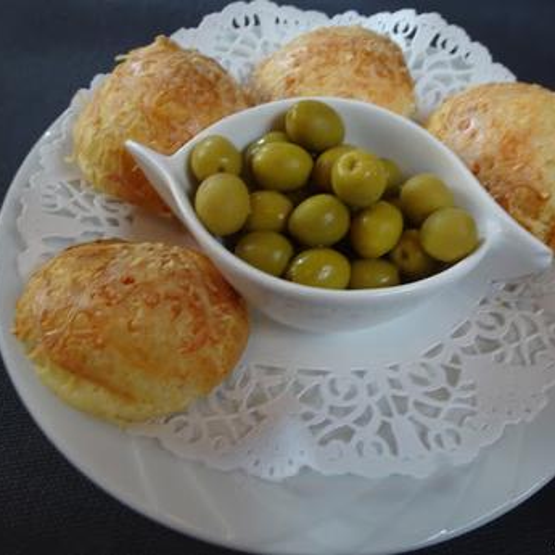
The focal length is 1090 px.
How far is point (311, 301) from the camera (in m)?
0.379
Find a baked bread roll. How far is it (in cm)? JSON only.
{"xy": [131, 327], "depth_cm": 37.7}
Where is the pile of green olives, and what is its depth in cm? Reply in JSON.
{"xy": [325, 206], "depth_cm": 39.3}
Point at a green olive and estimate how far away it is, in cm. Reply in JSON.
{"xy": [320, 269], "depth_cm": 38.6}
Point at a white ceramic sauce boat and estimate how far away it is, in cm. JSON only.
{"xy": [353, 304], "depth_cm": 37.9}
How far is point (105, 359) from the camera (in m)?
0.376
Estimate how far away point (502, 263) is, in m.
0.406
